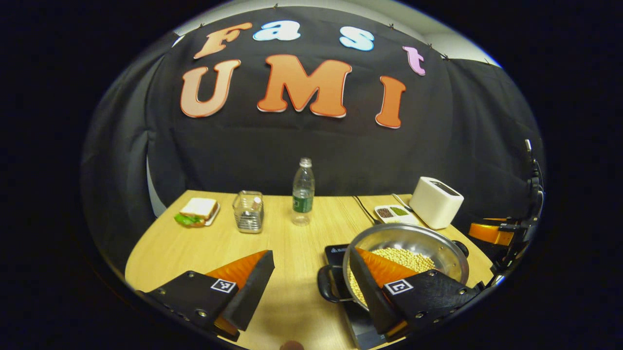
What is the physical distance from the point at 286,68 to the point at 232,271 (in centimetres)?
70.0

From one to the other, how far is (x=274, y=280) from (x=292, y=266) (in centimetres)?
6.0

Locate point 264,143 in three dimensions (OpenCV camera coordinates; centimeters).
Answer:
(-19.4, -16.5, 61.9)

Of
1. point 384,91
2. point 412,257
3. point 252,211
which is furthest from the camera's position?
point 384,91

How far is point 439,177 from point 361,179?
0.585 metres

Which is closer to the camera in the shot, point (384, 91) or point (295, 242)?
point (295, 242)

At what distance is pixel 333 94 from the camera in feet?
1.769

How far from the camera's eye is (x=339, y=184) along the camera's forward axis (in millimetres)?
728

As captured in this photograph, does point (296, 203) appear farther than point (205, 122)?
No

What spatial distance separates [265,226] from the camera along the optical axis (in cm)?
44.1

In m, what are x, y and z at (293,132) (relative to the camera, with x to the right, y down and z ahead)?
(-0.072, -0.212, 0.606)

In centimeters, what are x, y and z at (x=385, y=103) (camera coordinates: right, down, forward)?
(33.0, -37.3, 55.6)

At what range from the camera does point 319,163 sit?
67.4 cm

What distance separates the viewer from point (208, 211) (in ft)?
1.303

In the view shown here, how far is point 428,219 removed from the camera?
437 millimetres

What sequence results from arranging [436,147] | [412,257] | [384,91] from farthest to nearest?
[436,147], [384,91], [412,257]

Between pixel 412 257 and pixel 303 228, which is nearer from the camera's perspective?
pixel 412 257

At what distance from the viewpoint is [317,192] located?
73.9 cm

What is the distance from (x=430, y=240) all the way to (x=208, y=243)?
0.582 m

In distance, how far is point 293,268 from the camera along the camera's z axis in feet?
0.997

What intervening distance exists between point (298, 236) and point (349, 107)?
574 mm

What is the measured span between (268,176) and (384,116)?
605 millimetres

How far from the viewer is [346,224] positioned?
18.76 inches
